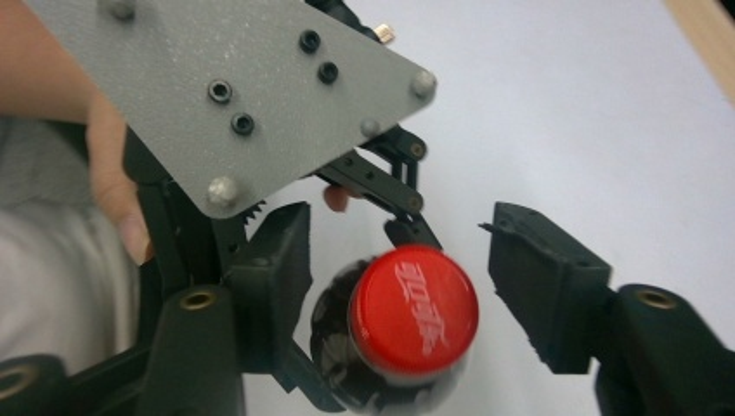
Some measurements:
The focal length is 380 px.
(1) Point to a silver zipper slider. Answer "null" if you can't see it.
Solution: null
